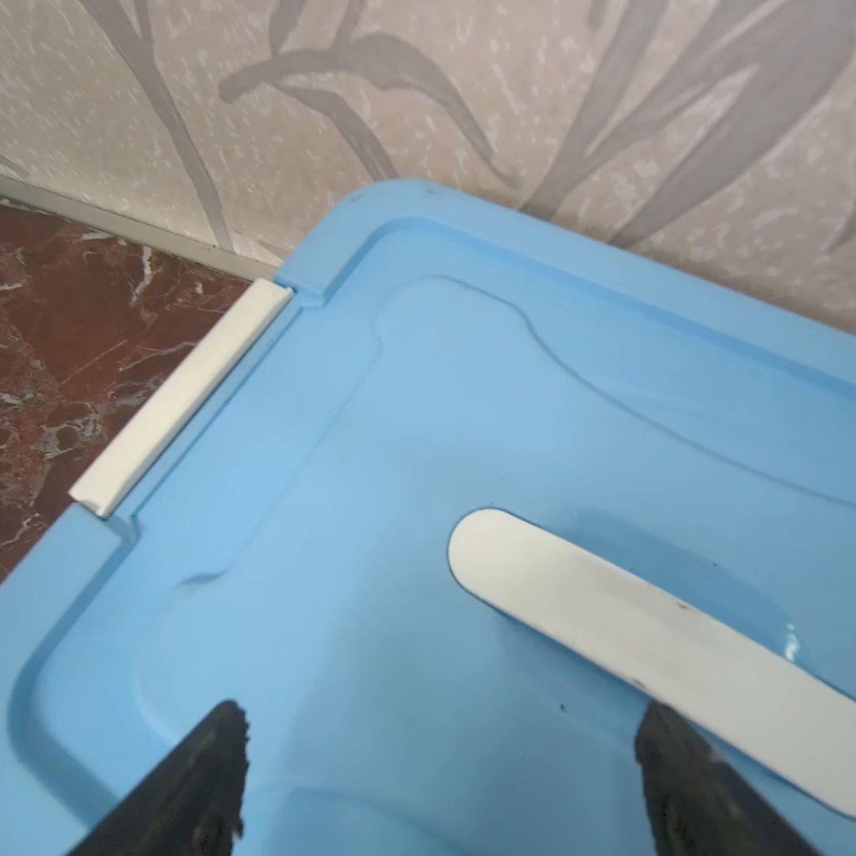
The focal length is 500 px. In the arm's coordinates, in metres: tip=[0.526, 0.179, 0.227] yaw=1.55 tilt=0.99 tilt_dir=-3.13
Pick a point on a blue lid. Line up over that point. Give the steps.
Blue lid: pixel (511, 418)
Spot straight below the gripper: (436, 729)
Error right in the image ≈ 0.025 m
Error up in the image ≈ 0.084 m
Image right, in the arm's axes = (cos(yaw), sin(yaw)) = (cos(1.55), sin(1.55)) = (0.021, 1.000)
Image up, in the arm's axes = (-sin(yaw), cos(yaw)) = (-1.000, 0.021)
Move = error right * image right + error up * image up = 0.025 * (0.021, 1.000) + 0.084 * (-1.000, 0.021) = (-0.083, 0.027) m
Target = tip + move = (0.526, 0.179) + (-0.083, 0.027) = (0.443, 0.206) m
Distance to move = sqrt((-0.083)^2 + 0.027^2) = 0.087 m
Lined up to begin with (within 0.02 m)? 0.087 >= 0.02, so no
